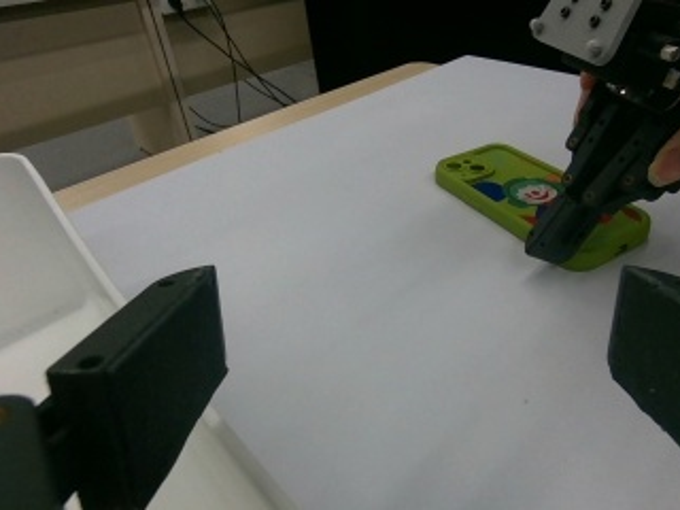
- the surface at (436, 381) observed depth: 22 centimeters
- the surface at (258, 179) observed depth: 40 centimeters
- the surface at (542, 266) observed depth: 27 centimeters
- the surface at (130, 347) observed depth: 7 centimeters
